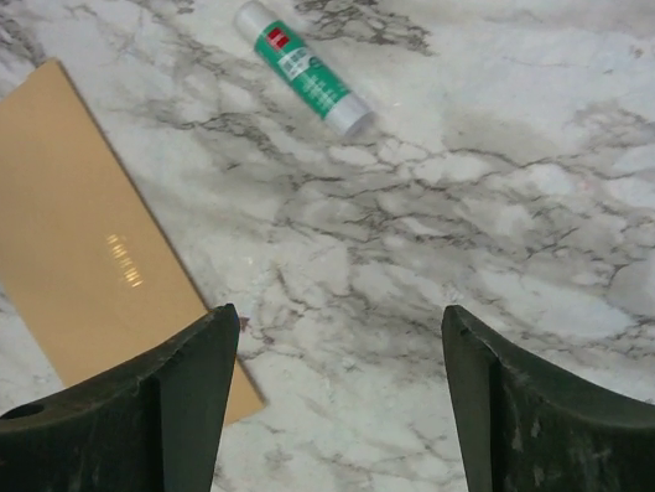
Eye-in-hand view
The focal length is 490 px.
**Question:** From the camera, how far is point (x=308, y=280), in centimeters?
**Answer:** about 26.1 centimeters

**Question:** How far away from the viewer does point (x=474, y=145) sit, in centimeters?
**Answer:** about 23.2 centimeters

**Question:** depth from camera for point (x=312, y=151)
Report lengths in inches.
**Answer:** about 9.8 inches

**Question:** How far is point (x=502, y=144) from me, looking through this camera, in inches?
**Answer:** about 9.0 inches

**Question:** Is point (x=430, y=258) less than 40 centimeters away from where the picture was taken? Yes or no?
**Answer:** yes

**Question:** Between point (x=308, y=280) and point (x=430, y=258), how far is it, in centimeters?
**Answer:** about 6.5 centimeters

